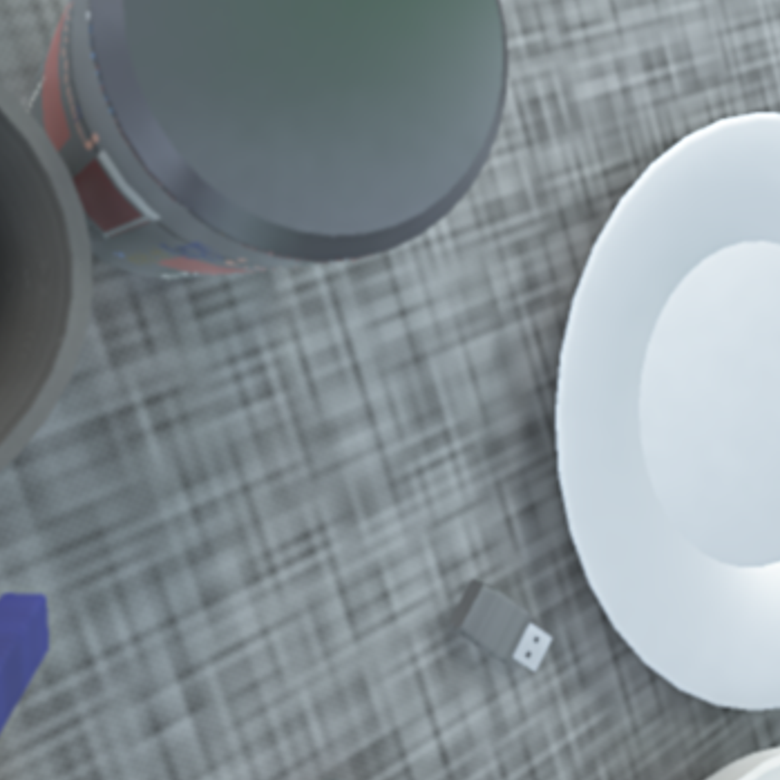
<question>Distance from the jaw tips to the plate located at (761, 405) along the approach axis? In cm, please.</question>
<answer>20.0 centimeters</answer>
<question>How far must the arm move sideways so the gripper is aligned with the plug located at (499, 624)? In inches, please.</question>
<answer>right: 1.3 inches</answer>
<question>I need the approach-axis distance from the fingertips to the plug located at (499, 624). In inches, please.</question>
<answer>5.2 inches</answer>
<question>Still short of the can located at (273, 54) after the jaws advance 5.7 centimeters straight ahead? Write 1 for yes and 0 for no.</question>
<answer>0</answer>
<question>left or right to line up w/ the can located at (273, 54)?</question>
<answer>left</answer>
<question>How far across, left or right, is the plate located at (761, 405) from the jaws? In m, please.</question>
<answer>right: 0.141 meters</answer>
